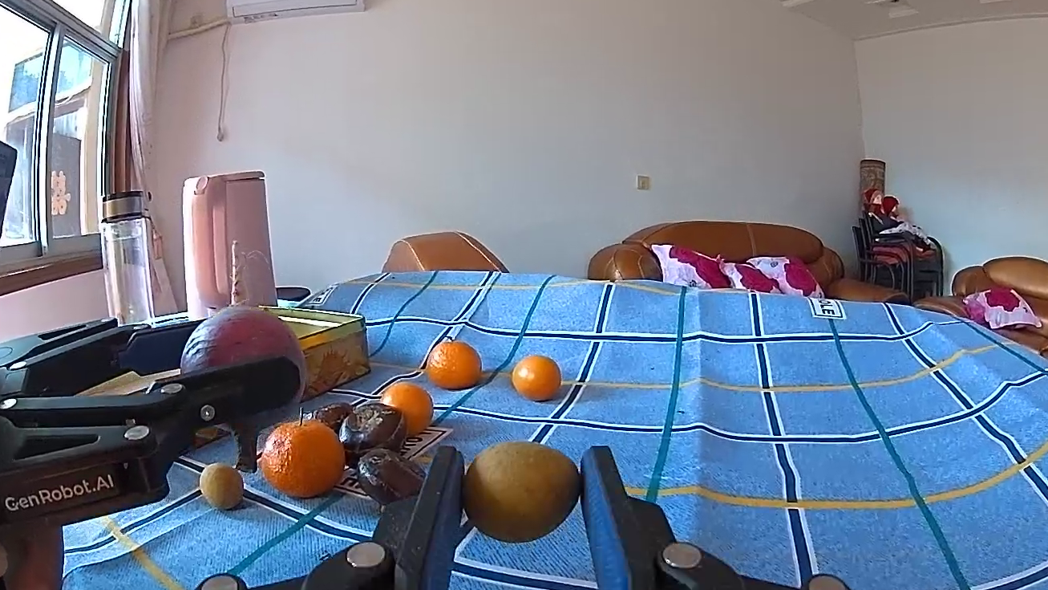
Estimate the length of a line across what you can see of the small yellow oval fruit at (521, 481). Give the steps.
True size: about 2.3 cm
Edges: (521, 442), (521, 541)
Size in pixels = 541 - 442 = 99 px
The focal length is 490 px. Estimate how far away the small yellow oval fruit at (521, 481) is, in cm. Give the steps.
Depth = focal length * true size / size in pixels = 490 * 2.3 / 99 = 11.4 cm
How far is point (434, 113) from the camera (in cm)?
252.9
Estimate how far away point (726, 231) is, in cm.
294.1
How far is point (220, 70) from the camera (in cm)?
207.9
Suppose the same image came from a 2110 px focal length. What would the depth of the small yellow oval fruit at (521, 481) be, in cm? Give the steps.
Depth = focal length * true size / size in pixels = 2110 * 2.3 / 99 = 49.0 cm
